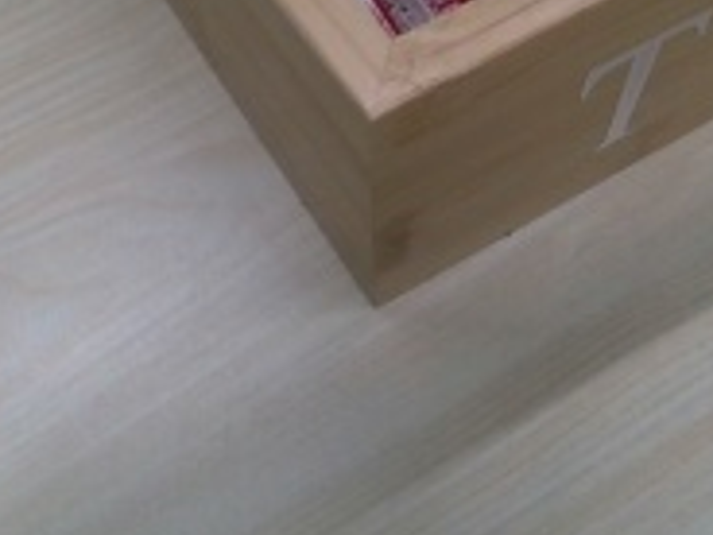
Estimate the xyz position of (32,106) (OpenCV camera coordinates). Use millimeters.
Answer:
(-94, -47, 234)

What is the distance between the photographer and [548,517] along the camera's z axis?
0.589ft

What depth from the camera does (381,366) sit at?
195 mm

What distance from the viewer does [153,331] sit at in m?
0.201

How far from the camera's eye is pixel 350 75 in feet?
0.459

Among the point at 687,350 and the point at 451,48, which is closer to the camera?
the point at 451,48

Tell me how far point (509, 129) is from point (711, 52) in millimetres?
56

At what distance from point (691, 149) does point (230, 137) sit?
0.119m

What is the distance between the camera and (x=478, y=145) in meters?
0.164

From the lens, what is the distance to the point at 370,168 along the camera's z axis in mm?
151

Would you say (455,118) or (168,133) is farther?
(168,133)

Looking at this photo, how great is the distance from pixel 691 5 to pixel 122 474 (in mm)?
153

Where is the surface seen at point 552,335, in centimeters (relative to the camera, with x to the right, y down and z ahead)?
(4.4, 1.5, 19.7)

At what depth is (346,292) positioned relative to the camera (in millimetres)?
204

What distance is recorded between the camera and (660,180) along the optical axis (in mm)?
215

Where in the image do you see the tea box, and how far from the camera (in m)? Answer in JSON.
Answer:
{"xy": [540, 44], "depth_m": 0.147}

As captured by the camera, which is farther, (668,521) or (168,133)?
(168,133)

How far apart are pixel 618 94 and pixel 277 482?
11.0cm
